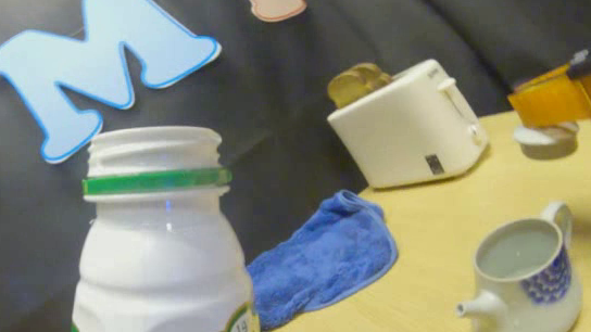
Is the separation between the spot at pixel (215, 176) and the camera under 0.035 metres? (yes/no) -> No
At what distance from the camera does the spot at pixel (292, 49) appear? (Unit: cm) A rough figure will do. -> Somewhere near 66 centimetres.
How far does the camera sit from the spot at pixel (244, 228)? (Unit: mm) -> Roughly 566 millimetres from the viewpoint.
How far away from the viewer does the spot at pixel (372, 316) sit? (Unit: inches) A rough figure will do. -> I'd say 12 inches.
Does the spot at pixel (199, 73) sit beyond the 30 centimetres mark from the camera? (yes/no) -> Yes
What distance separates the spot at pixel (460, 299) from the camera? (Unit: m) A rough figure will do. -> Close to 0.27 metres.
